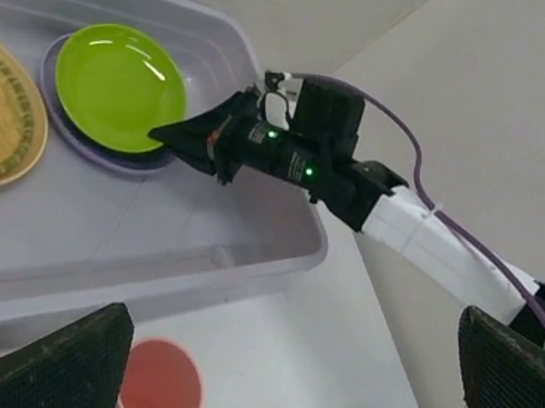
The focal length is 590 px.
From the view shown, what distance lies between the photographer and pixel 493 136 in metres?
0.91

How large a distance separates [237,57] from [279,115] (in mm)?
174

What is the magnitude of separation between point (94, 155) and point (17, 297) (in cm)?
19.8

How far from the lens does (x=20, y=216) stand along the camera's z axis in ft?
2.02

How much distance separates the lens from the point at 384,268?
103.2 centimetres

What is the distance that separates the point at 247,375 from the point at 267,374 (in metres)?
0.03

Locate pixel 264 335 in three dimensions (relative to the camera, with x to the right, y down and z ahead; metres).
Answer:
(-0.010, 0.178, 0.784)

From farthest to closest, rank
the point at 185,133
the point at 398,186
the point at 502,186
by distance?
the point at 502,186 → the point at 185,133 → the point at 398,186

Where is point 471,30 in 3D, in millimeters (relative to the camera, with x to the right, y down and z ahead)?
(321, -279, 941)

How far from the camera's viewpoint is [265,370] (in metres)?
0.76

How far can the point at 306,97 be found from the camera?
62.8 cm

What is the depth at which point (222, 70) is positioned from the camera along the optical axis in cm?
89.0

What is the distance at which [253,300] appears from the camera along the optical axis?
80.0 cm

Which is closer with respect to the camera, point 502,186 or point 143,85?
point 143,85

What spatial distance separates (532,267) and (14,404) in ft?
2.93

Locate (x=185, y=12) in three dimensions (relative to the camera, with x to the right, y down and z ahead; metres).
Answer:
(-0.116, -0.257, 0.818)

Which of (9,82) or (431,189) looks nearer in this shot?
(9,82)

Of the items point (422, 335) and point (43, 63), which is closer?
point (43, 63)

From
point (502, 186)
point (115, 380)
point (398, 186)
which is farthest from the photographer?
point (502, 186)

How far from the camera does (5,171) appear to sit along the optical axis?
601mm

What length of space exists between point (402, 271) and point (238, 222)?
33.5 centimetres

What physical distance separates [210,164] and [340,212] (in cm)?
16.5

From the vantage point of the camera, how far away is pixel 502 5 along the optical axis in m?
0.91
